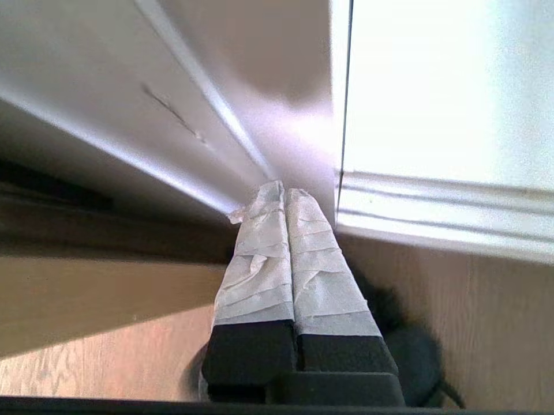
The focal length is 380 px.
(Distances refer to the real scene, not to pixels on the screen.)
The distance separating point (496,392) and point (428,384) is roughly 10.1 cm.
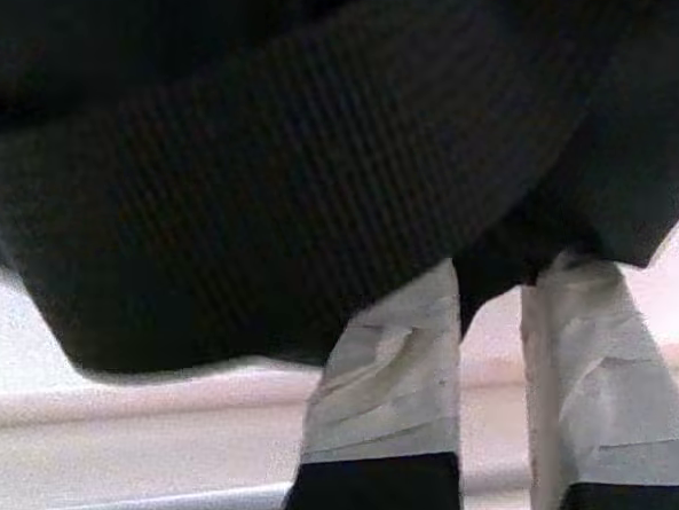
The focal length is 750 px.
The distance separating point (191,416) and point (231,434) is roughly 1.1 cm.
